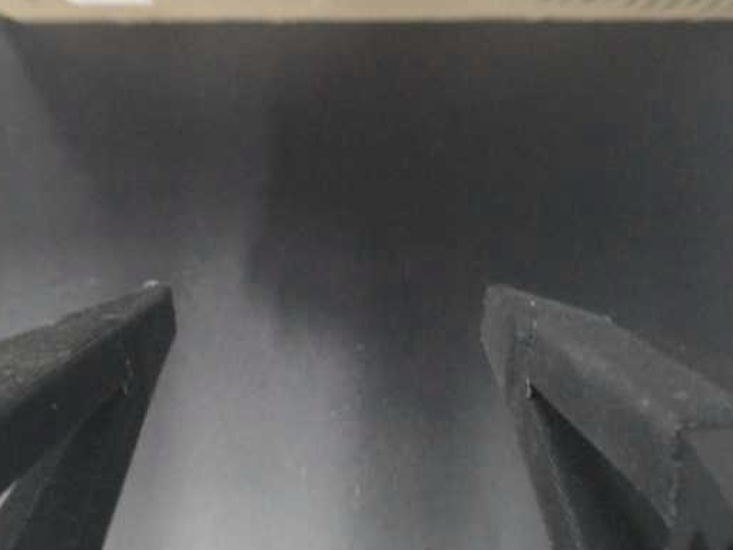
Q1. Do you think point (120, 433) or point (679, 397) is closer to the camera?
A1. point (679, 397)

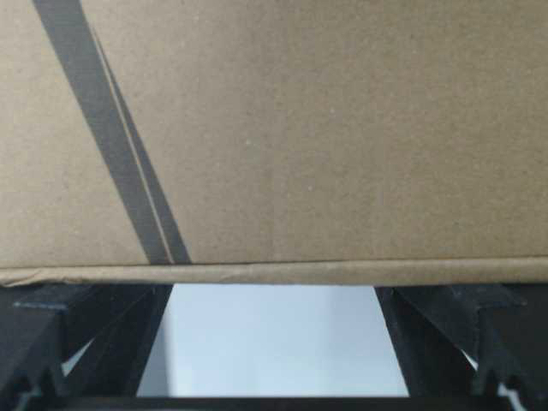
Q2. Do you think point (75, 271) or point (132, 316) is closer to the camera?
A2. point (75, 271)

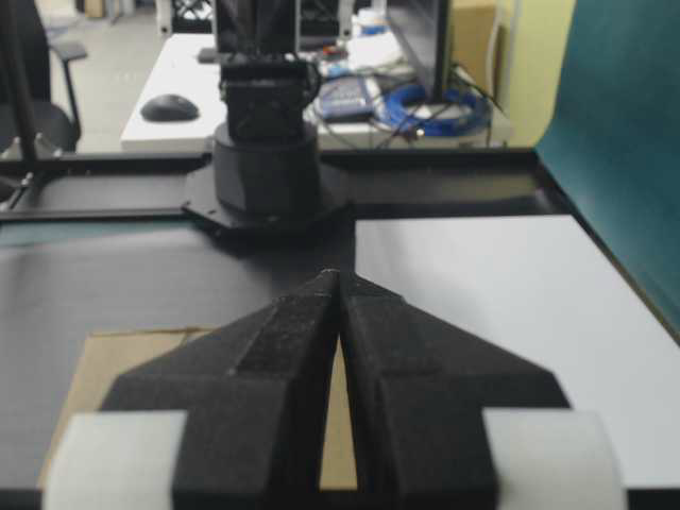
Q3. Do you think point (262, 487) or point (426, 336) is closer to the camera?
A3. point (262, 487)

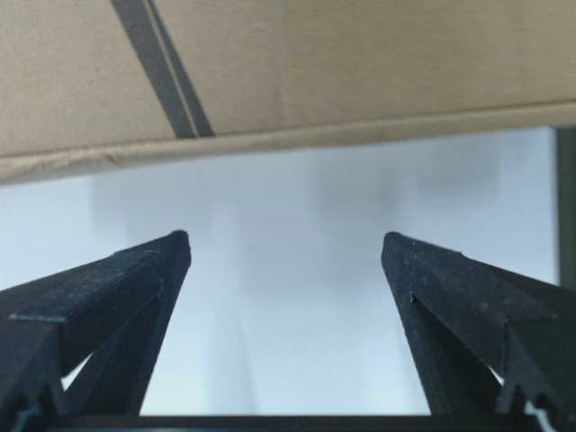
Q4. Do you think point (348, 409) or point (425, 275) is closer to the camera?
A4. point (425, 275)

